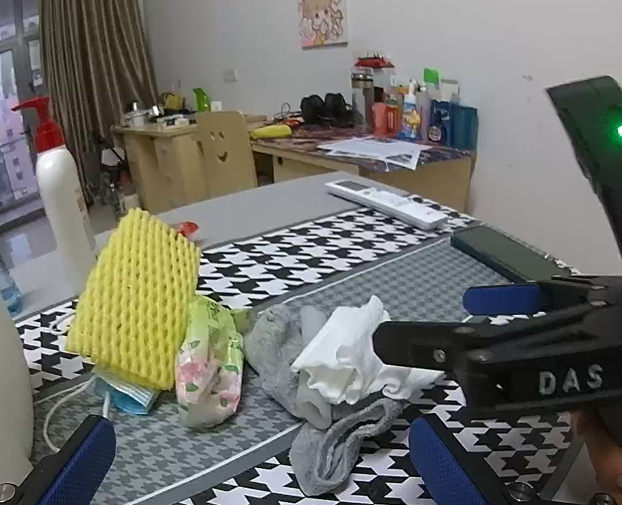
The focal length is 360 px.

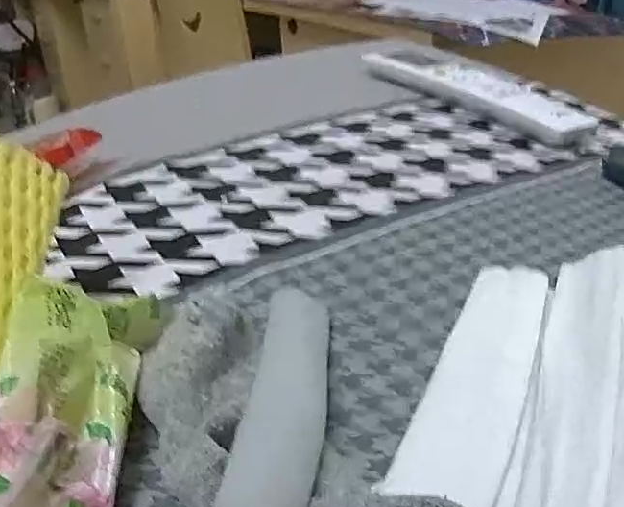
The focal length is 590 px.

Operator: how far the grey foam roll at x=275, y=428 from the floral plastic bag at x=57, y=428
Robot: 5.4 cm
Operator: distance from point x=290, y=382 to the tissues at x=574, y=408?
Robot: 8.4 cm
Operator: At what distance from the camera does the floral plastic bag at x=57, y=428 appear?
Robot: 13.0 cm
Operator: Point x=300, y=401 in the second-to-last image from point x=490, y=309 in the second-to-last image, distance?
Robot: 13.5 cm
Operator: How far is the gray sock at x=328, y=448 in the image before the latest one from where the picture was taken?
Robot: 15.0 cm
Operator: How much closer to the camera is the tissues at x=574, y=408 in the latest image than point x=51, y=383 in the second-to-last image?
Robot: 3.3 cm
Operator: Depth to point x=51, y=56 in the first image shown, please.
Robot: 235.9 cm
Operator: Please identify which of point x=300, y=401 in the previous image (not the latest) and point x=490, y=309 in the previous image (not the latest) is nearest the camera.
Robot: point x=300, y=401 in the previous image (not the latest)
